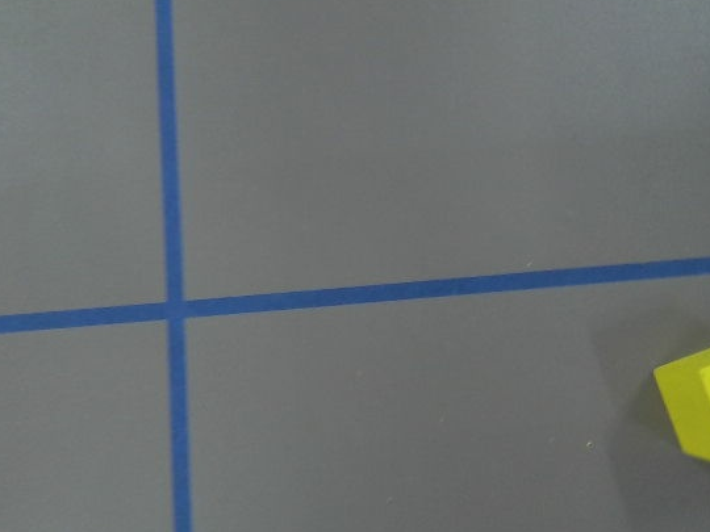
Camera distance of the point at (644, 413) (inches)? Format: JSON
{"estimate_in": 13.4}
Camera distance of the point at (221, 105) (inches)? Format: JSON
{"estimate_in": 14.4}
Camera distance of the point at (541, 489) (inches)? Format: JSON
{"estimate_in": 13.2}
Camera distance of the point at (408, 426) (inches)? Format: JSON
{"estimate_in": 13.4}
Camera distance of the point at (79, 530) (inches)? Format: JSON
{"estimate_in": 13.3}
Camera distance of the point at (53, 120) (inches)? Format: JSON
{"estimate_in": 14.4}
